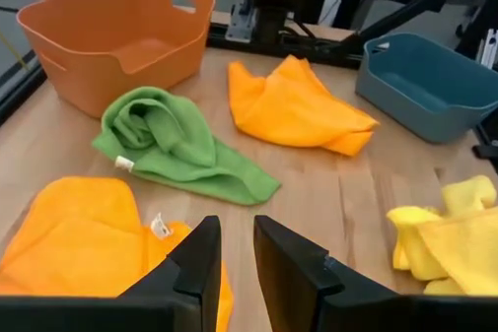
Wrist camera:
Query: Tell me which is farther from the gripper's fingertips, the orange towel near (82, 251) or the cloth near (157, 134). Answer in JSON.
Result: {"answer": "cloth"}
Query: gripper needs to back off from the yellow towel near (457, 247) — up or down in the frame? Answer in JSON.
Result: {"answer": "up"}
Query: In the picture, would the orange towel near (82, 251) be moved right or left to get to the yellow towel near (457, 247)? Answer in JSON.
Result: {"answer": "right"}
